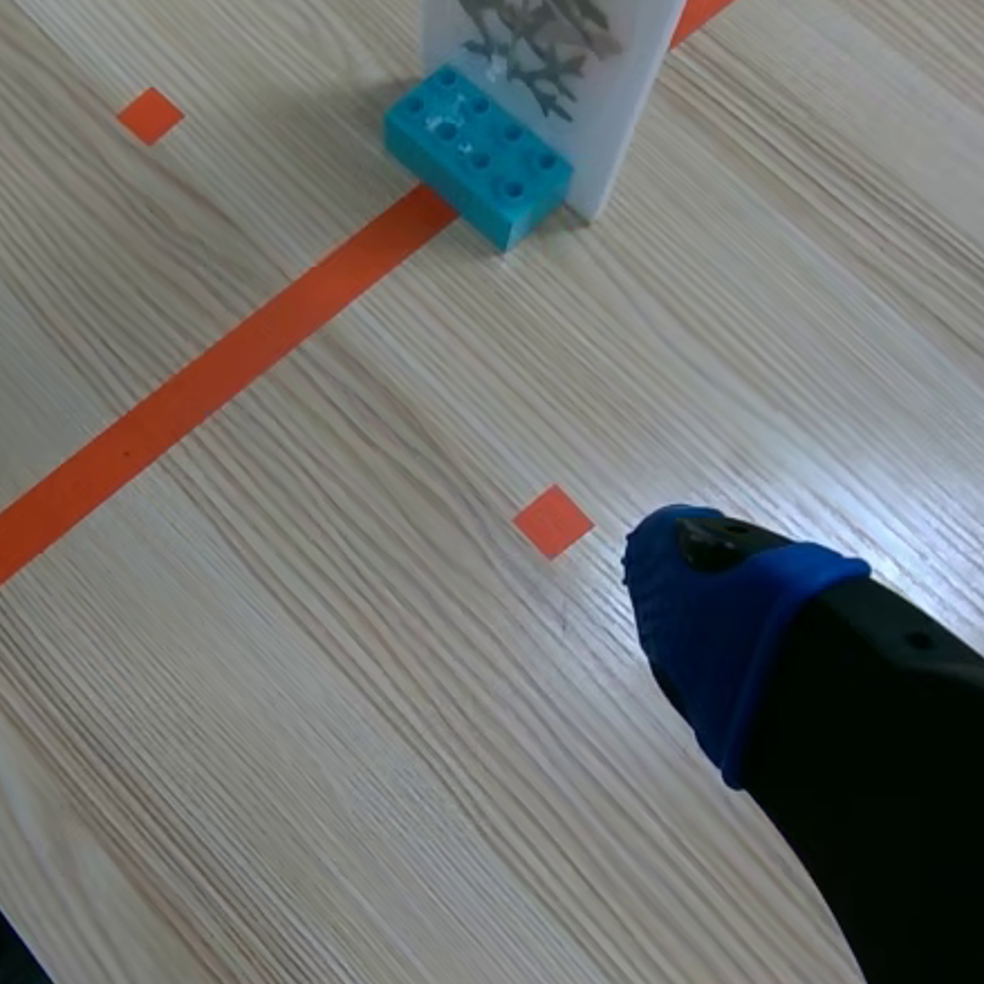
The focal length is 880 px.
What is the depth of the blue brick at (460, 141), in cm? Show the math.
Real size ≈ 6.7 cm
Edges: (406, 94), (544, 214)
Size in the image = √((544 − 406)² + (214 − 94)²) = 183 px
Depth = focal length × real size / size in the image = 880 × 6.7 / 183 = 32.2 cm
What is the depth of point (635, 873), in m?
0.27
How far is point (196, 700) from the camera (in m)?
0.28
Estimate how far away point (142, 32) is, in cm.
35.1
